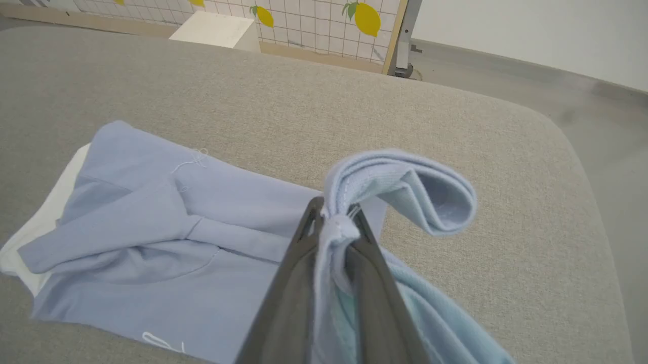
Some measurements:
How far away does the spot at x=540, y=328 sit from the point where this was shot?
22.4 cm

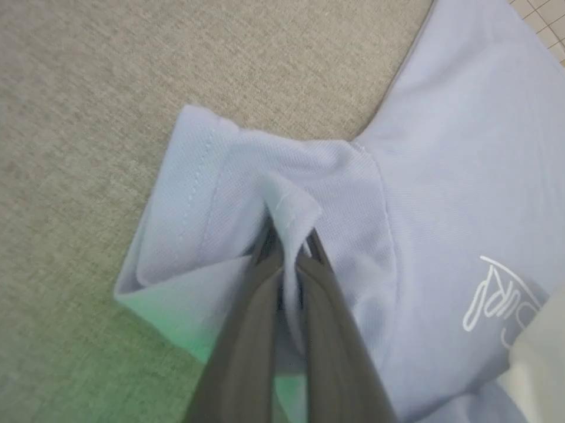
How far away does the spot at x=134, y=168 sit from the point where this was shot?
9.3 cm

